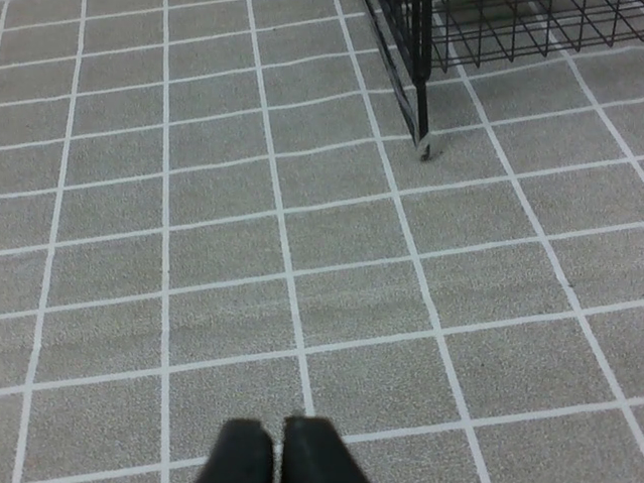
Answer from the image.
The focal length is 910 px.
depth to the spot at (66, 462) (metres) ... 0.288
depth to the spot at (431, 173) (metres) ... 0.386
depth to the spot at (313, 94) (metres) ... 0.441
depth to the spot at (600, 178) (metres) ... 0.375
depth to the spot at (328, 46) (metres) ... 0.472
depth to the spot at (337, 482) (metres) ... 0.095
